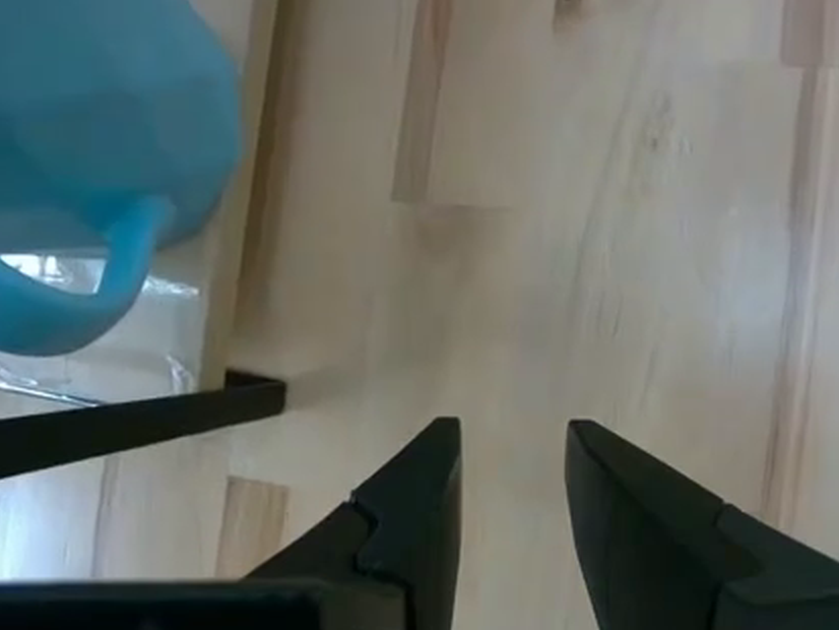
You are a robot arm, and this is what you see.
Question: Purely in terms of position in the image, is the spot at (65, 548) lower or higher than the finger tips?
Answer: The spot at (65, 548) is lower in the image.

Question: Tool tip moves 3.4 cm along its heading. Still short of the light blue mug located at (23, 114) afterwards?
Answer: no

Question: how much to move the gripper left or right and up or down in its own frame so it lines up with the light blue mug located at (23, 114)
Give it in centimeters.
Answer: The gripper should go 8.1 cm to the left and 5.2 cm up.

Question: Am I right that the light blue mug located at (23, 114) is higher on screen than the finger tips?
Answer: Yes.

